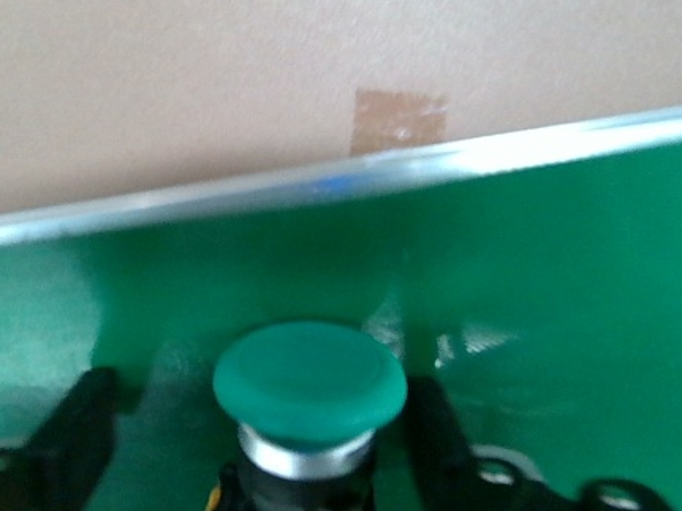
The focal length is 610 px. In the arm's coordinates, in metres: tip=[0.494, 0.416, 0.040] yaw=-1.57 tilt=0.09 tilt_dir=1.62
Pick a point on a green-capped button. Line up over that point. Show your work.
Green-capped button: pixel (312, 383)
Going straight down, the gripper lands at: (264, 399)
Error right in the image ≈ 0.016 m
Error up in the image ≈ 0.025 m
Image right, in the arm's axes = (cos(yaw), sin(yaw)) = (cos(-1.57), sin(-1.57)) = (0.001, -1.000)
Image up, in the arm's axes = (-sin(yaw), cos(yaw)) = (1.000, 0.001)
Move = error right × image right + error up × image up = 0.016 × (0.001, -1.000) + 0.025 × (1.000, 0.001) = (0.025, -0.016) m
Goal = tip + move = (0.494, 0.416) + (0.025, -0.016) = (0.519, 0.400) m
Length of the move = √(0.025² + (-0.016)²) = 0.030 m
Lined up to begin with (within 0.02 m)? 0.030 ≥ 0.02, so no
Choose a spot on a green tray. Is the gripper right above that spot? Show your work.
Green tray: pixel (597, 280)
Going straight down, the gripper lands at: (264, 399)
Error right in the image ≈ 0.076 m
Error up in the image ≈ 0.040 m
Image right, in the arm's axes = (cos(yaw), sin(yaw)) = (cos(-1.57), sin(-1.57)) = (0.001, -1.000)
Image up, in the arm's axes = (-sin(yaw), cos(yaw)) = (1.000, 0.001)
Move = error right × image right + error up × image up = 0.076 × (0.001, -1.000) + 0.040 × (1.000, 0.001) = (0.040, -0.076) m
Goal = tip + move = (0.494, 0.416) + (0.040, -0.076) = (0.534, 0.340) m
Length of the move = √(0.040² + (-0.076)²) = 0.086 m
Lined up (within 0.02 m)? 0.086 ≥ 0.02, so no
